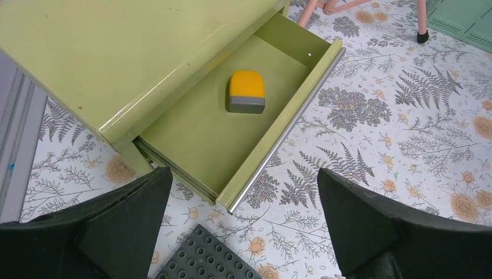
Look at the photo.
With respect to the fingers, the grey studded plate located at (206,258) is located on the left.
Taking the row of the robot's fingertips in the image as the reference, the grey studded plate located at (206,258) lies below it.
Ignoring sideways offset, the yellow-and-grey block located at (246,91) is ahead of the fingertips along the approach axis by 16 cm.
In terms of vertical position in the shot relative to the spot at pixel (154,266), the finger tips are further up.
